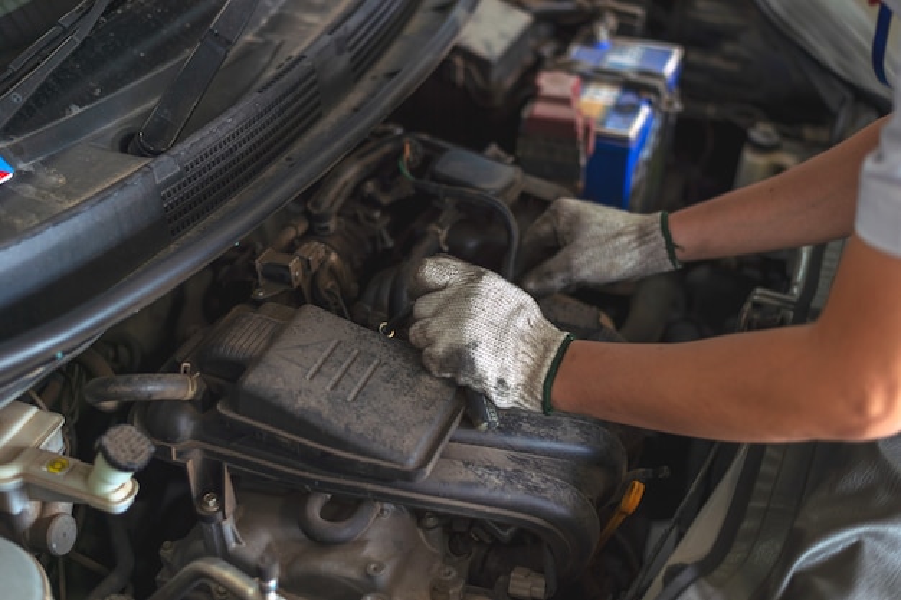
Operator: How wide do my fingers need to spread to hold the work glove at column 484, row 334?
Robot: around 0.1 meters
Operator: Compute the real length of the car battery at column 623, row 111.
Robot: around 0.2 meters
Operator: the depth at the black rubber hose at column 143, row 387?
Robot: around 1.3 meters
Operator: Determine whether the car battery at column 623, row 111 is wider than 0.3 meters. Return a boolean.
Robot: false
Operator: Which of the car battery at column 623, row 111 and the engine cover at column 347, row 397 is at the front, depth-wise?
Robot: the engine cover
